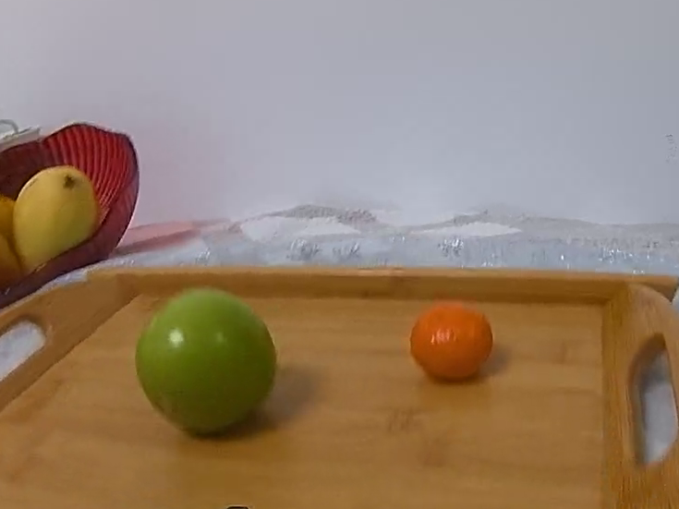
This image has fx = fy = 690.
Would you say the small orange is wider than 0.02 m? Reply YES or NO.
YES
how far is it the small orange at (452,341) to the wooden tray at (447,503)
approximately 0.081 m
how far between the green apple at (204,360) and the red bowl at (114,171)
approximately 0.377 m
